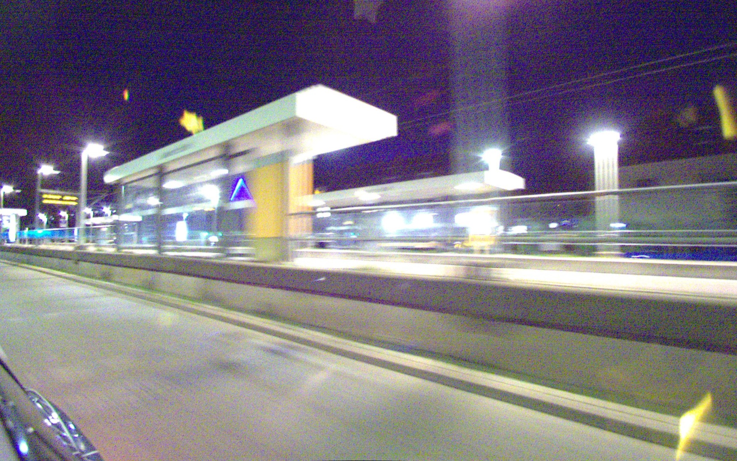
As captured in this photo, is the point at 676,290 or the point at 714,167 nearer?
the point at 676,290

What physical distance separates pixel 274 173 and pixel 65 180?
287 feet

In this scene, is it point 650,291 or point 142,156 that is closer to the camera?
point 650,291

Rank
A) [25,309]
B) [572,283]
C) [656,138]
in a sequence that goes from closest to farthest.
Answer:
[572,283] < [25,309] < [656,138]

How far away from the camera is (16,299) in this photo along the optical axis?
29.4ft

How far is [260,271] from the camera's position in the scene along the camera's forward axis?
22.6ft

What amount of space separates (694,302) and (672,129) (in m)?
27.9

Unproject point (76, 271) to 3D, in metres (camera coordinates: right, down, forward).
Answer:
(-11.30, 1.61, 15.12)

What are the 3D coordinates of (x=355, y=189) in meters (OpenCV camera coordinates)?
(-0.35, -1.75, 17.39)

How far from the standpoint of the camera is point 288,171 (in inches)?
272

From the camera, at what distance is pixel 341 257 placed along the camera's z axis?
8530mm

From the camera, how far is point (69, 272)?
14949 millimetres

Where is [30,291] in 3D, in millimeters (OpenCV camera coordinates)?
(-9075, 1657, 10474)

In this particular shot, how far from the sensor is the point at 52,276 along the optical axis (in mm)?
14681

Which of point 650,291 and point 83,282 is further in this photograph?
point 83,282

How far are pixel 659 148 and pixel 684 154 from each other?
1.87 meters

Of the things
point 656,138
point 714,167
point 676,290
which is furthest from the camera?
point 656,138

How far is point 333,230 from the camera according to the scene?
6.17 metres

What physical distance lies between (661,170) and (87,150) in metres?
29.6

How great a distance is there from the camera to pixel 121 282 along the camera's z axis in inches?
453

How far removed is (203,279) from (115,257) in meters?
5.51

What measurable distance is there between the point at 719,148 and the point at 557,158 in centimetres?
2852

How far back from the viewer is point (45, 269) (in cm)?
1665
